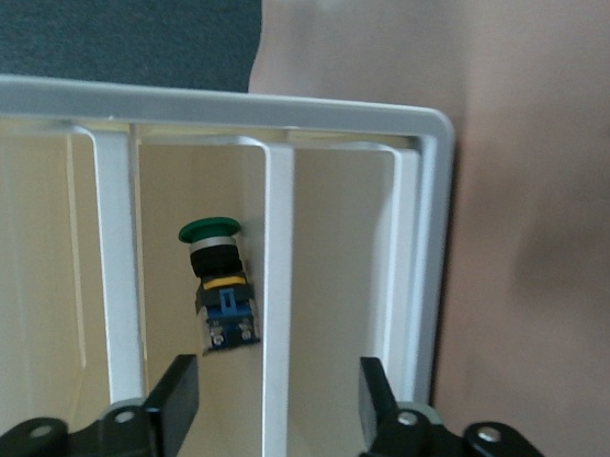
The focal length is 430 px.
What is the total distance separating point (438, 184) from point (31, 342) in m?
0.275

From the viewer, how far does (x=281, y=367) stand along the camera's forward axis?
0.661 feet

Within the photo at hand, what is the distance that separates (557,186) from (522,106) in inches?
1.48

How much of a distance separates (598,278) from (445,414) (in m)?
0.113

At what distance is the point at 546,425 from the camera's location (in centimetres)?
16.4

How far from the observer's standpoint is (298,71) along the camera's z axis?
41.6 centimetres

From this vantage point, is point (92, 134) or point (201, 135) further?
point (201, 135)

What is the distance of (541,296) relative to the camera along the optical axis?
166 millimetres

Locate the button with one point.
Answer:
[219, 281]

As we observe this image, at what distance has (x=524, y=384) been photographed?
0.174 m

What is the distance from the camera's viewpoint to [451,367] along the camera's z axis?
0.709 feet

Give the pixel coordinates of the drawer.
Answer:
[168,160]

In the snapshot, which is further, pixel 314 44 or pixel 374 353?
pixel 314 44

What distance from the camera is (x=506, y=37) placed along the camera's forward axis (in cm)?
18.1

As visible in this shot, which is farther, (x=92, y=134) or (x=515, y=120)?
(x=515, y=120)

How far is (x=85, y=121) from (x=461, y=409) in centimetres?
21.0

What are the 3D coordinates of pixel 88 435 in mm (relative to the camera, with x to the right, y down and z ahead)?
(-58, 55, 112)

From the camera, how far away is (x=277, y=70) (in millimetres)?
482

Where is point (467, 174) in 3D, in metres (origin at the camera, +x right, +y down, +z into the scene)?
(0.078, -0.026, 0.204)
